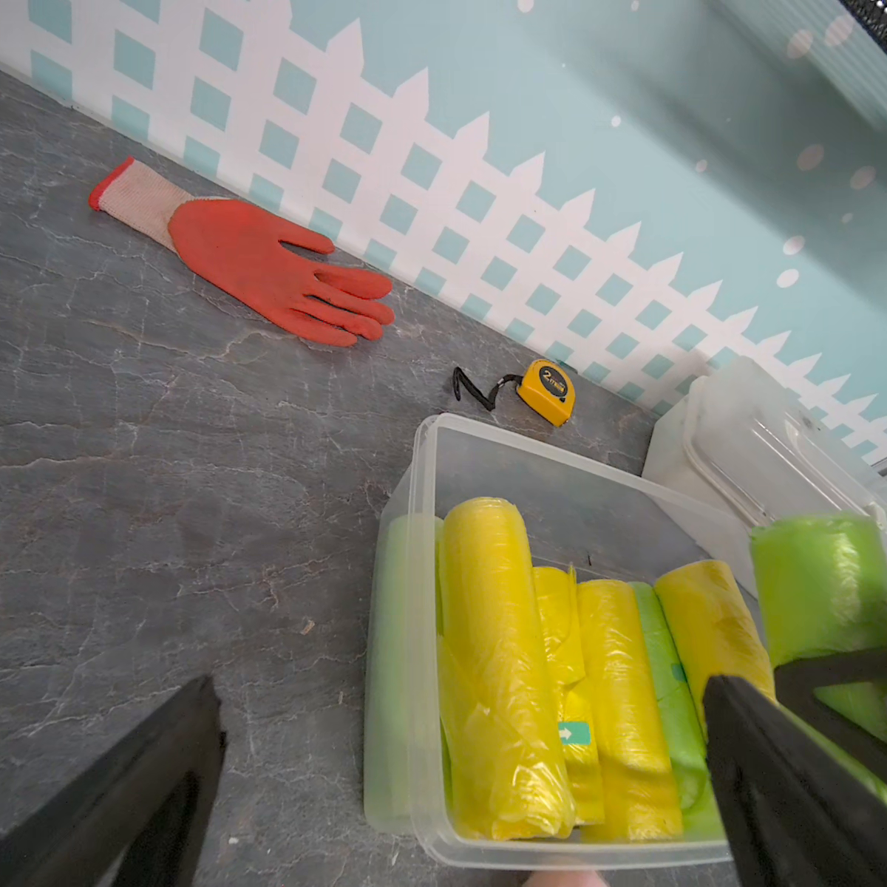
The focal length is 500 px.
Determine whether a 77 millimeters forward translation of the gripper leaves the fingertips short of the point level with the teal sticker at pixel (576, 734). yes
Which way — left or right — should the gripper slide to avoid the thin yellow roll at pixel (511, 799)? left
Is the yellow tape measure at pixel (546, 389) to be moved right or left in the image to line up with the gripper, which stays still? left
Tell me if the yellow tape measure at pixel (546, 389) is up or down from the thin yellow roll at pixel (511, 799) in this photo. up
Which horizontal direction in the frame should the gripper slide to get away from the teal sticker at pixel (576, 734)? left
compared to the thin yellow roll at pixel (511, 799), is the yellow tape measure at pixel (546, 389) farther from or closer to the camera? farther
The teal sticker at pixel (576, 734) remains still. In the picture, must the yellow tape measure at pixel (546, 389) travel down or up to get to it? down
